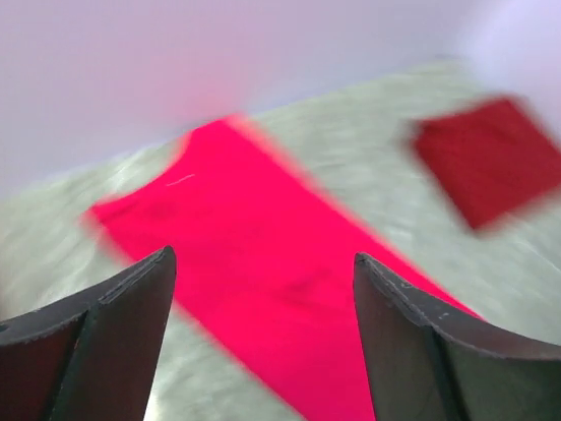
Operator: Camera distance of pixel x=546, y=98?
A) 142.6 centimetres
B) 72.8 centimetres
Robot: B) 72.8 centimetres
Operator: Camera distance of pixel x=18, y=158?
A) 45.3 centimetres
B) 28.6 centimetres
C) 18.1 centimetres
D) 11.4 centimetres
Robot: A) 45.3 centimetres
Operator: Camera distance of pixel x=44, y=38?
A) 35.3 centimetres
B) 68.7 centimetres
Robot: A) 35.3 centimetres
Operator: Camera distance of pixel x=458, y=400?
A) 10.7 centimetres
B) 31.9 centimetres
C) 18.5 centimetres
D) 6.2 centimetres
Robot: D) 6.2 centimetres
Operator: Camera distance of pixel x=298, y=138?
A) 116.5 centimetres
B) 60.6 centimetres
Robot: B) 60.6 centimetres
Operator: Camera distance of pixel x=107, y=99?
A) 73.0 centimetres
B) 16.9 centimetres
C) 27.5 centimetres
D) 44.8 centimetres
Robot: D) 44.8 centimetres
